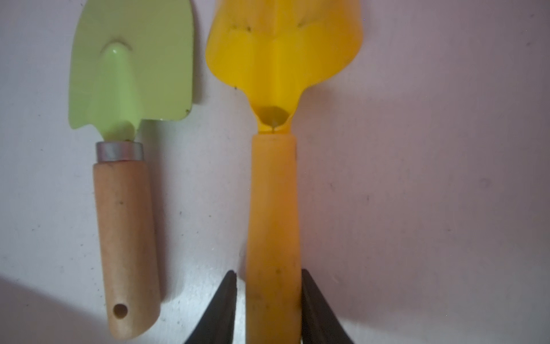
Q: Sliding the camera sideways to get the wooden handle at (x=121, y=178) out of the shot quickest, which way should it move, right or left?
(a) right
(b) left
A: a
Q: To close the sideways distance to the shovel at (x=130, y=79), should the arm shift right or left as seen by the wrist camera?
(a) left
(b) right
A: a
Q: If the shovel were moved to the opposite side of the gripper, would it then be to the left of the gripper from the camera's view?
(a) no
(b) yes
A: a
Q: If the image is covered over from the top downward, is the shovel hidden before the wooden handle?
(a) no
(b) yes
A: b
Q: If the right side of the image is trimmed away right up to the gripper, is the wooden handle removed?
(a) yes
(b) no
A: b
